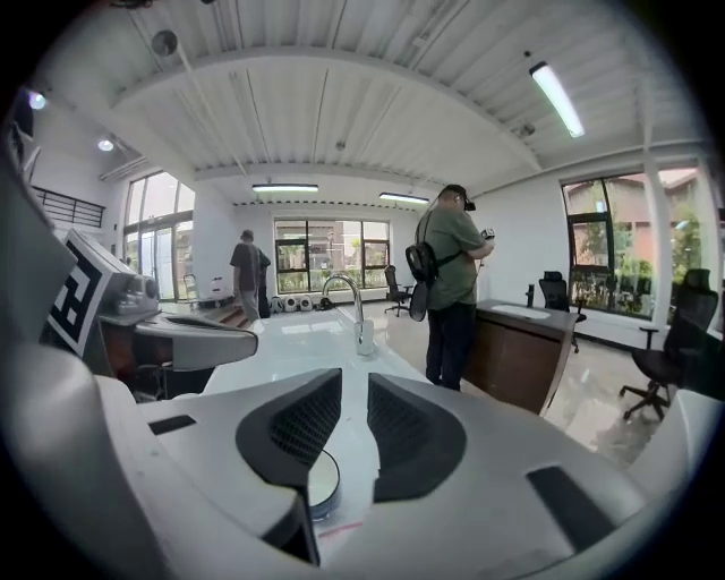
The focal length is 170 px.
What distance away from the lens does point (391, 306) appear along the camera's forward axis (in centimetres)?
417.0

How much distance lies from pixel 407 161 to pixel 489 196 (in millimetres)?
1922

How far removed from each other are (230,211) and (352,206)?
3.115 m

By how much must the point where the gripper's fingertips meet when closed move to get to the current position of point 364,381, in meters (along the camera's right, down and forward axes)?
(0.017, 0.186, 0.311)

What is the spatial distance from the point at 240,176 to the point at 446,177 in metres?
3.526

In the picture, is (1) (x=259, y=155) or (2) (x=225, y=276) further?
(2) (x=225, y=276)

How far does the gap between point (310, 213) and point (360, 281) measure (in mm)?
2254

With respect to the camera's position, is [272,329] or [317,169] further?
[317,169]

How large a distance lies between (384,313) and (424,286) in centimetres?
260.1

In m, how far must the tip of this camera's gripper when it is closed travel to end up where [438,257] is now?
1.038

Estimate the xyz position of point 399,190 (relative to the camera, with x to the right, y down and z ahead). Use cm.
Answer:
(84.3, -215.7, 336.9)

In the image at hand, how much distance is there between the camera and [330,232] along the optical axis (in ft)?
14.208

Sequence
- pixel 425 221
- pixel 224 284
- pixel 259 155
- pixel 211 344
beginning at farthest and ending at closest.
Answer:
pixel 224 284, pixel 259 155, pixel 425 221, pixel 211 344

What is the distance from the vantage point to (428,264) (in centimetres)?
101.0

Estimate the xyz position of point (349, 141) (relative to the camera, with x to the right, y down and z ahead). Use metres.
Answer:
(-0.144, -1.955, 1.824)

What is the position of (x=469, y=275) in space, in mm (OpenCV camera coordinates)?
(668, -87, 943)

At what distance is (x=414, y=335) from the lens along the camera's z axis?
2474mm

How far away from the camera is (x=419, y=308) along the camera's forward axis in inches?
43.46

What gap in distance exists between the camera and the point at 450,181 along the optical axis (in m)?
2.849

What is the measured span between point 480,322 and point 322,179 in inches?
129.52

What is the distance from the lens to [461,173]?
248.8cm

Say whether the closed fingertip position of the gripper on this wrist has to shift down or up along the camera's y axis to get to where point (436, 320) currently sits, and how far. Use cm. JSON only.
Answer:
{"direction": "down", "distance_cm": 16.1}

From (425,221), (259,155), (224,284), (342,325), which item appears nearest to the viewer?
(342,325)

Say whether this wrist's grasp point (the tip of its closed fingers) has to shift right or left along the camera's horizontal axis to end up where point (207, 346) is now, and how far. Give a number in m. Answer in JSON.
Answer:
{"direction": "left", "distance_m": 0.112}

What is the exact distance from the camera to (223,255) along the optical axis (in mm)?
3442

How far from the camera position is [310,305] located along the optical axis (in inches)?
158.09

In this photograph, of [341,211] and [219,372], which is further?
[341,211]
